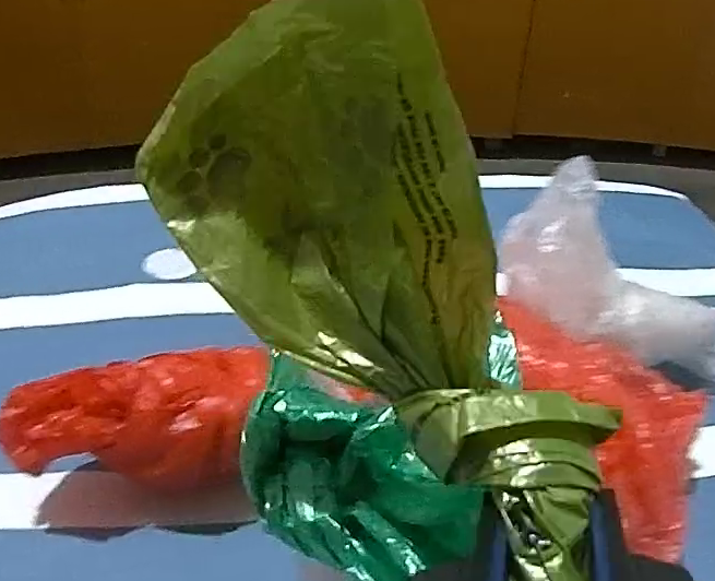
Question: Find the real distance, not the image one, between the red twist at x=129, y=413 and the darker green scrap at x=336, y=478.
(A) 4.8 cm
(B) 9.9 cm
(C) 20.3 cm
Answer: (B)

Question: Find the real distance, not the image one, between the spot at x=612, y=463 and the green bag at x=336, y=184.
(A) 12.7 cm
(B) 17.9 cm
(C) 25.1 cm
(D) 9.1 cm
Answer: (A)

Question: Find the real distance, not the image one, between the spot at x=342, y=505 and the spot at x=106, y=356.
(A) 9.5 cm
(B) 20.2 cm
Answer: (B)

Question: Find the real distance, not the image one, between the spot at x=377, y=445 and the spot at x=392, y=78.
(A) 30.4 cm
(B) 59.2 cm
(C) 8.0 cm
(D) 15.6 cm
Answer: (C)

